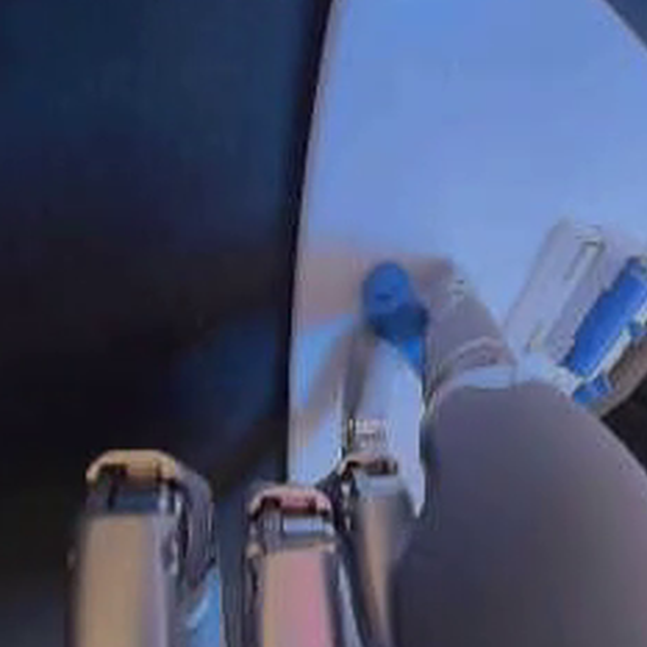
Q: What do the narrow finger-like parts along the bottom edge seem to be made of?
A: Metal, by the look of it
Q: Depth estimate for the board at <498, 90>, please. [metres] Number only.
A: 0.090
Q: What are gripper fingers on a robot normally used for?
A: Grasping and holding objects
Q: I'm trying to tell which is farther from the camera, the spot at <134, 320> or the spot at <451, 245>.
A: spot at <451, 245>
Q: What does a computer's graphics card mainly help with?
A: Rendering images and video
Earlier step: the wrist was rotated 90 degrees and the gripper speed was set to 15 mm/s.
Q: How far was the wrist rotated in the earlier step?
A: 90 degrees
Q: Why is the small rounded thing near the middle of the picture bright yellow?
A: It isn't yellow; the small rounded thing near the middle is blue.
Q: does the spot at <512, 31> exceed 0.05 m in distance from the camera
A: yes
